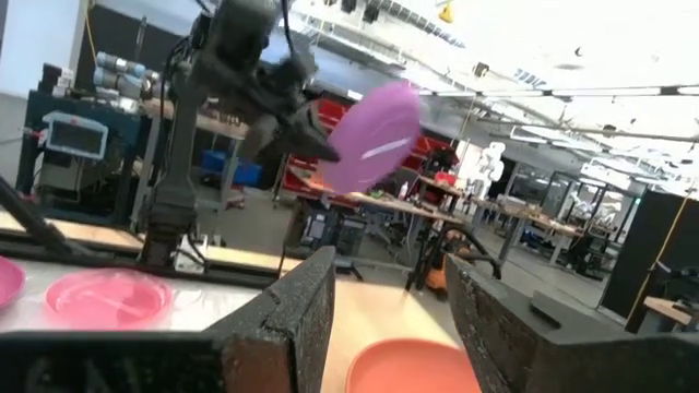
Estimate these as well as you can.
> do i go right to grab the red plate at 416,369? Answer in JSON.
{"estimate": true}
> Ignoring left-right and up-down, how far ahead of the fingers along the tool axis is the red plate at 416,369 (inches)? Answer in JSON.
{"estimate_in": 5.7}
